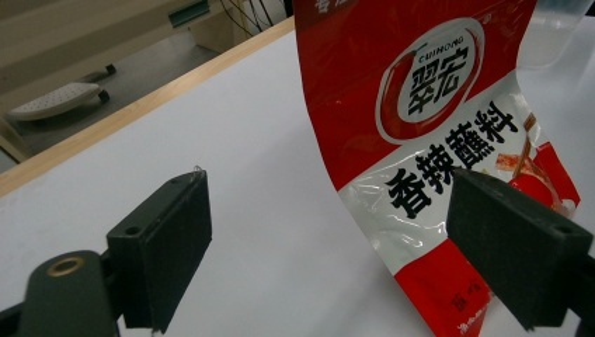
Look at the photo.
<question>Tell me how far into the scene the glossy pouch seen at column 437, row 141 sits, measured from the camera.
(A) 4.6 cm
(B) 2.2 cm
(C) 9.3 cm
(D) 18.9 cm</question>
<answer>(D)</answer>
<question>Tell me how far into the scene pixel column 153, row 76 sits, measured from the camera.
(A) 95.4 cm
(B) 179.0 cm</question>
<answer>(B)</answer>
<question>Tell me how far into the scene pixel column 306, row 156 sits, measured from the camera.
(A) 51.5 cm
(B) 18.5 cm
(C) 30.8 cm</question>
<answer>(C)</answer>
